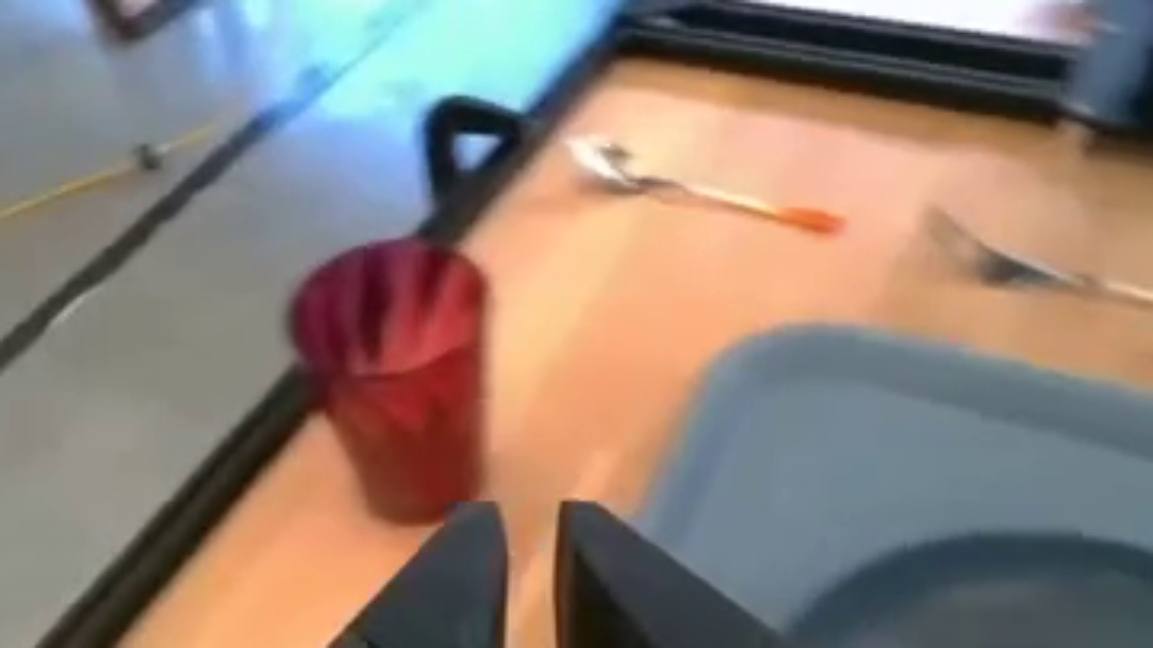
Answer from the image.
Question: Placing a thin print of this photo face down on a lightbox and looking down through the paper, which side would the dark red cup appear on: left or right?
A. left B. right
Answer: B

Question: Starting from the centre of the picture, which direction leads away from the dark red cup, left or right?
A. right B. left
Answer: A

